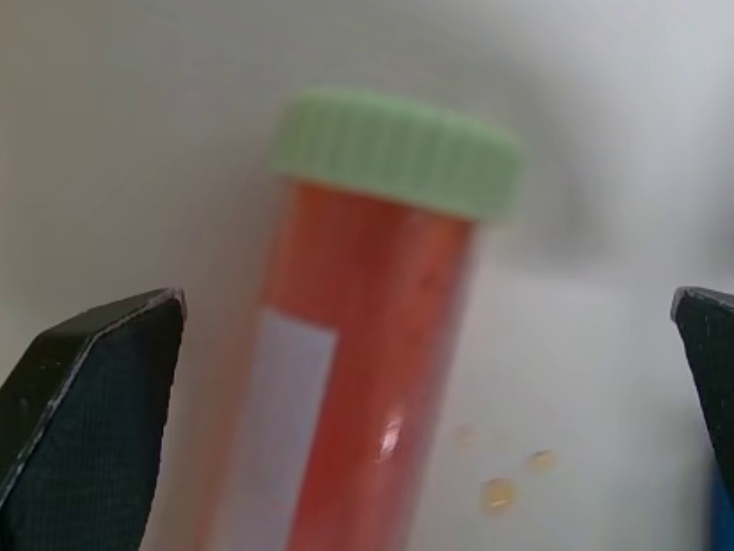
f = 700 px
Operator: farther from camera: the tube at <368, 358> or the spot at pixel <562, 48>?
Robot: the spot at pixel <562, 48>
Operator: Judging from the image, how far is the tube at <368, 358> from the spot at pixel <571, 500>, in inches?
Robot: approx. 2.1 inches
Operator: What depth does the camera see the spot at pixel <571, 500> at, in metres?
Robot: approx. 0.125 metres
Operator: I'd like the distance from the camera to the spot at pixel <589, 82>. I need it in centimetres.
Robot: approx. 12.0 centimetres
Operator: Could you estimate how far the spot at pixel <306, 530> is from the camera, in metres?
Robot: approx. 0.100 metres
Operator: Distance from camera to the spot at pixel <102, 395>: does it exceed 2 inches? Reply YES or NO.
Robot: YES
